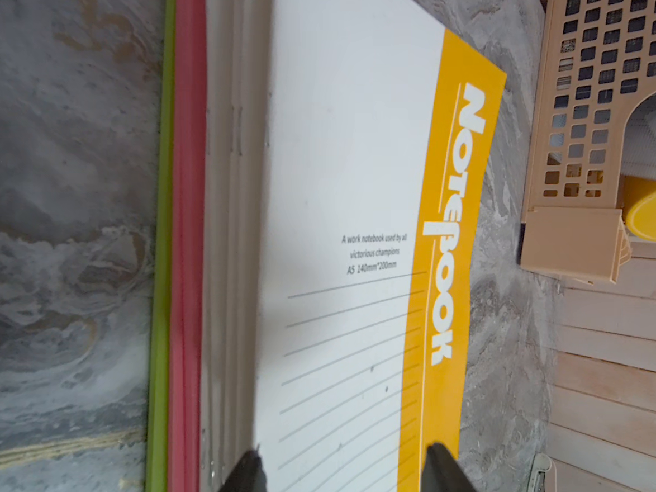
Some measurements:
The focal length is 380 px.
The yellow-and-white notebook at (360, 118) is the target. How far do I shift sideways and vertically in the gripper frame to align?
right by 0.5 cm, up by 6.8 cm

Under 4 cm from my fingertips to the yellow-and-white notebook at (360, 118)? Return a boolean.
false

